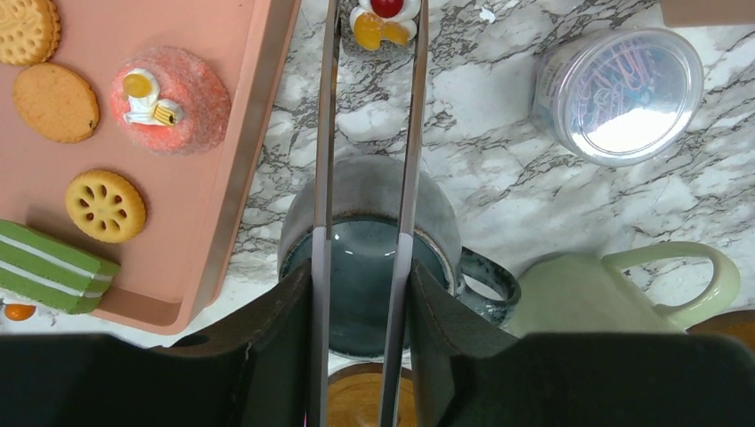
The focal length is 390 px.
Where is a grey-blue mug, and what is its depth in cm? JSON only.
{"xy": [365, 267], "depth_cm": 17.8}
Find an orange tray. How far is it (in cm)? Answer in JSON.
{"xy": [223, 178], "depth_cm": 20.6}
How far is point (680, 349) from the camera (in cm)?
3.4
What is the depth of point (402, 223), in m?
0.127
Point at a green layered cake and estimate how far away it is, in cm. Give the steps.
Pixel: (49, 267)
Endpoints: (36, 300), (60, 242)
Size in the image = √((60 - 36)² + (300 - 242)²) = 63 px
Actual size ≈ 3.4 cm
Depth = focal length · actual size / size in the image = 390 · 3.4 / 63 = 21.0 cm
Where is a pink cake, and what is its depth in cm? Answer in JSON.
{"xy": [168, 98], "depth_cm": 17.9}
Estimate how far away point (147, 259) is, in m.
0.250
